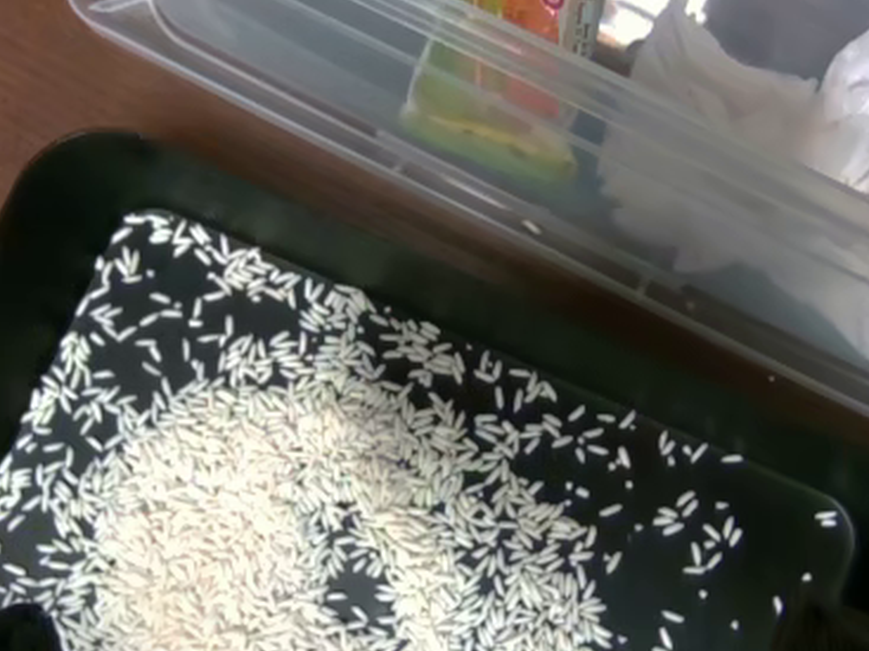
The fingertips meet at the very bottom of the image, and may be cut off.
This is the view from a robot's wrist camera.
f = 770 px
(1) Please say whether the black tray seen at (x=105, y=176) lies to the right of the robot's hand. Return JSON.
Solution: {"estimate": false}
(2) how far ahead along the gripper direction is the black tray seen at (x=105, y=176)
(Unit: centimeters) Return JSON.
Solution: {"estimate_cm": 15.1}
